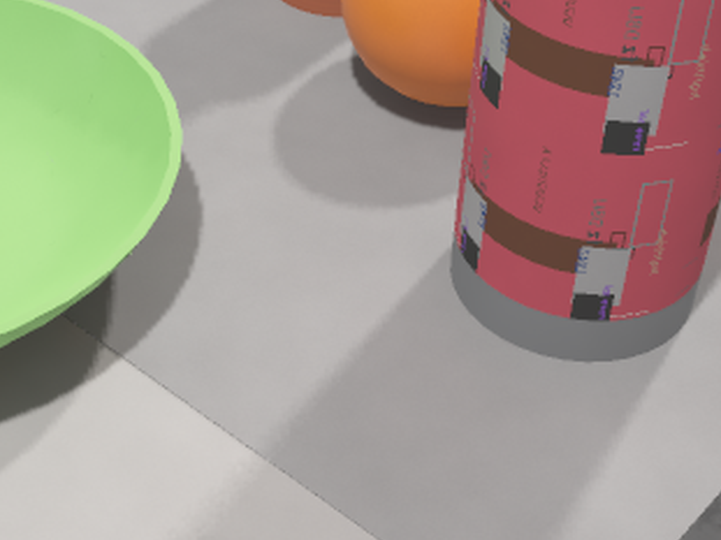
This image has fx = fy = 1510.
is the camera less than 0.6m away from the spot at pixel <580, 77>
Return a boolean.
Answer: True
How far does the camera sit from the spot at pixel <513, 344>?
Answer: 0.404m.
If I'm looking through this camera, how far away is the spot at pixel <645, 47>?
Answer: 0.335m.
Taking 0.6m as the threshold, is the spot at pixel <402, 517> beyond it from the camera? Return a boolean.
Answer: False
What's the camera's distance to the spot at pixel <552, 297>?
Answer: 0.388m.
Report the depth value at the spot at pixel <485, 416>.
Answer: 0.385m.
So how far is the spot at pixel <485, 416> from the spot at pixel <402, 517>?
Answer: 0.040m.
